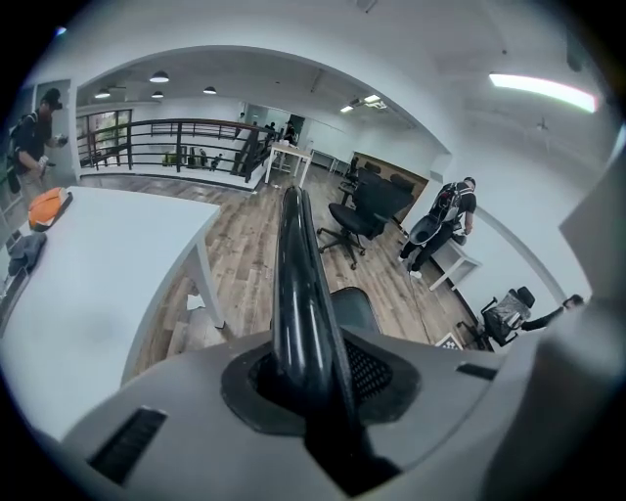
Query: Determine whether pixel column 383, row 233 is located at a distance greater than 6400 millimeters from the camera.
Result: No
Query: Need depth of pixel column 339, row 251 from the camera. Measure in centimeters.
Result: 179.8 centimeters
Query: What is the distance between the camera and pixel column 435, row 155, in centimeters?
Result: 257.9 centimeters
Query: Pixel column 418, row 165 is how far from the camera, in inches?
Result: 122.5 inches
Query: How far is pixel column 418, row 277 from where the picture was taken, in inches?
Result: 77.7 inches
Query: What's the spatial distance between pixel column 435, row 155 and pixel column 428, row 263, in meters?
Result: 2.641 meters
